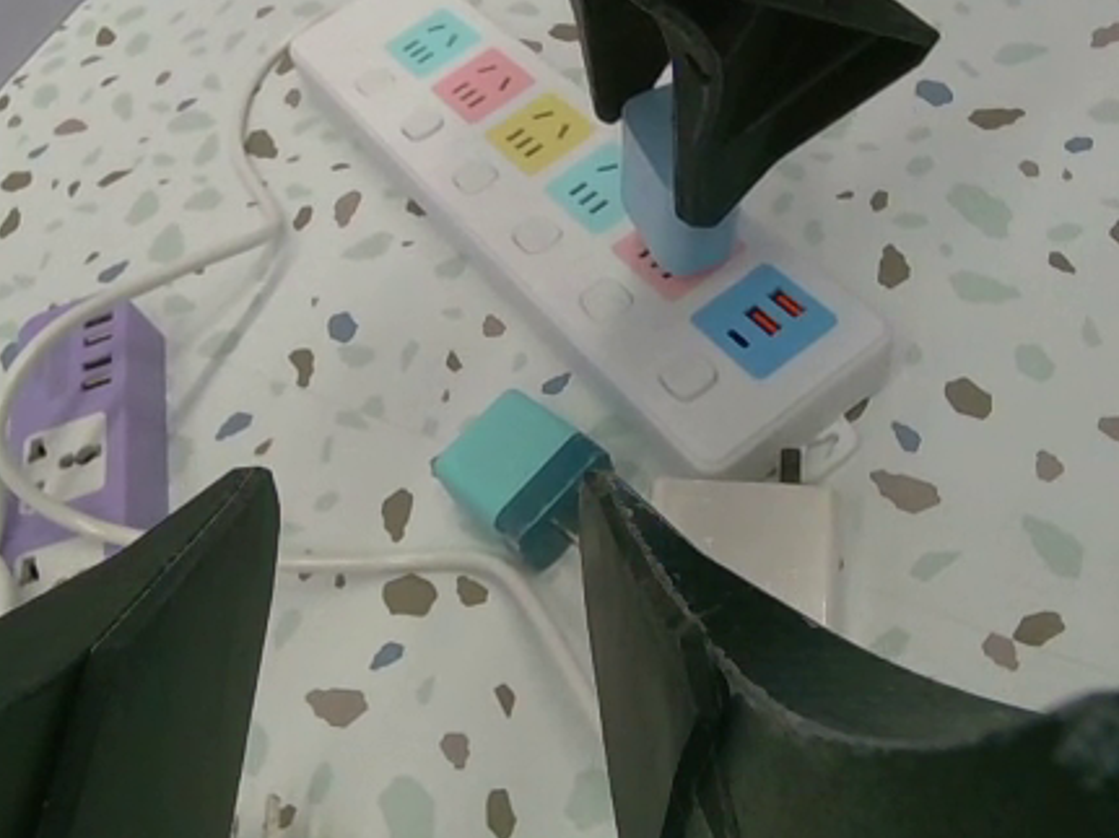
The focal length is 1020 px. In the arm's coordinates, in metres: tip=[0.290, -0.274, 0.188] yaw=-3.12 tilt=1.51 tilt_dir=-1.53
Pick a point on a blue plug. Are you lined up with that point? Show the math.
Blue plug: at (520, 460)
Where the gripper would land if lowered vertically: (626, 783)
Gap right in the image ≈ -0.021 m
Gap up in the image ≈ 0.090 m
Image right, in the arm's axes = (cos(yaw), sin(yaw)) = (cos(-3.12), sin(-3.12)) = (-1.000, -0.022)
Image up, in the arm's axes = (-sin(yaw), cos(yaw)) = (0.022, -1.000)
Move = gap right × image right + gap up × image up = -0.021 × (-1.000, -0.022) + 0.090 × (0.022, -1.000) = (0.023, -0.090) m
New position = tip + move = (0.290, -0.274) + (0.023, -0.090) = (0.313, -0.364) m
Length of the move = √(0.023² + (-0.090)²) = 0.093 m
Lined up (within 0.02 m)? 0.093 ≥ 0.02, so no
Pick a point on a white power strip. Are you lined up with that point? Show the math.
White power strip: at (738, 356)
Where the gripper would land if lowered vertically: (626, 783)
Gap right in the image ≈ 0.050 m
Gap up in the image ≈ 0.115 m
Image right, in the arm's axes = (cos(yaw), sin(yaw)) = (cos(-3.12), sin(-3.12)) = (-1.000, -0.022)
Image up, in the arm's axes = (-sin(yaw), cos(yaw)) = (0.022, -1.000)
Move = gap right × image right + gap up × image up = 0.050 × (-1.000, -0.022) + 0.115 × (0.022, -1.000) = (-0.047, -0.116) m
New position = tip + move = (0.290, -0.274) + (-0.047, -0.116) = (0.243, -0.390) m
Length of the move = √((-0.047)² + (-0.116)²) = 0.125 m
Lined up (within 0.02 m)? 0.125 ≥ 0.02, so no
